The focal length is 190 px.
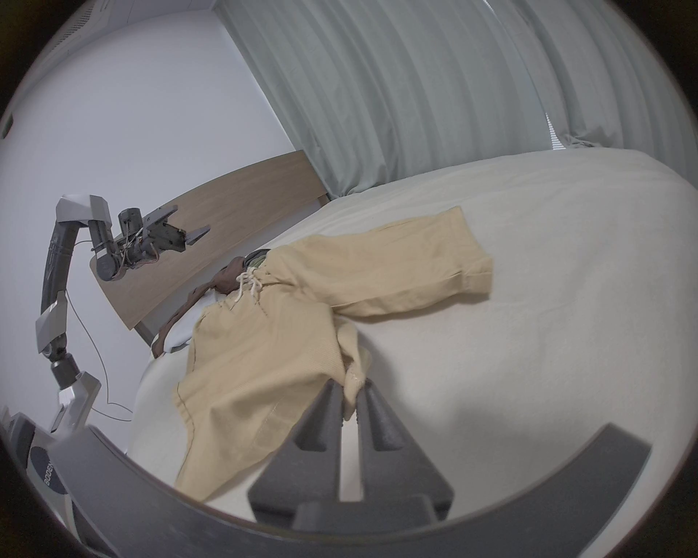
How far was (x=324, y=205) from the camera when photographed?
140.0 centimetres

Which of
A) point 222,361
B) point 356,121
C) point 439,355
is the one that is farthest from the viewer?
point 356,121

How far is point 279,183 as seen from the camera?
111.1 centimetres

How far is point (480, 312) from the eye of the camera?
120 millimetres

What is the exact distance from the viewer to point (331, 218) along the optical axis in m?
0.76

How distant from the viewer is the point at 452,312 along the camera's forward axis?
0.13m

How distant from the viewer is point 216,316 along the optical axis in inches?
13.38

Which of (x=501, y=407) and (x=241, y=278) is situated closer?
(x=501, y=407)

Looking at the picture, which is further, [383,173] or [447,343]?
[383,173]

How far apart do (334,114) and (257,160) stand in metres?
0.59

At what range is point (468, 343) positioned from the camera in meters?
0.11

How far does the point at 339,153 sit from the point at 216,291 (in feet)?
3.85

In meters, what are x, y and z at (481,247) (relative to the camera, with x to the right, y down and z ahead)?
(0.140, -0.034, 0.174)

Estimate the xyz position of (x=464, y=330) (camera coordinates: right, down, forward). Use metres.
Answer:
(0.081, 0.035, 0.117)

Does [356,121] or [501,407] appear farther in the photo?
[356,121]

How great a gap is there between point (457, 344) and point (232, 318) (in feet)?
1.20

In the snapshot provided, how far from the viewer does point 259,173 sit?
1.02 metres

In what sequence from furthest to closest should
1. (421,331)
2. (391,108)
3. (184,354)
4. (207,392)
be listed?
(391,108)
(184,354)
(207,392)
(421,331)

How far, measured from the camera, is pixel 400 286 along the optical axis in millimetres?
138

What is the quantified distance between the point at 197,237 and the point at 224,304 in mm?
160

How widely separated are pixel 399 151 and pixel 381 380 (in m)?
1.20

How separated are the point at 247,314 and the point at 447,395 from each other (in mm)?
325

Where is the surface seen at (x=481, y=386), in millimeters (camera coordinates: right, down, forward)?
(73, 59, 82)
